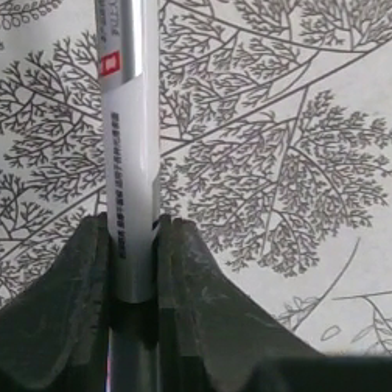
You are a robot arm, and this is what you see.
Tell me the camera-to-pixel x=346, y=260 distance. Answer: 21.0 centimetres.
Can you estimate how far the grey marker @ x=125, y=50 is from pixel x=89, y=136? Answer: 6.3 centimetres.
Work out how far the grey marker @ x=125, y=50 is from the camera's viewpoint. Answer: 10.6 centimetres.
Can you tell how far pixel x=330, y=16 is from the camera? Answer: 17.0 centimetres.
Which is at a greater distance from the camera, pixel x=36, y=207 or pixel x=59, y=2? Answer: Pixel x=36, y=207.
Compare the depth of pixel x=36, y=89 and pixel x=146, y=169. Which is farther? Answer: Pixel x=36, y=89.
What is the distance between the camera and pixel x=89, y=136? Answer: 16.6 centimetres.
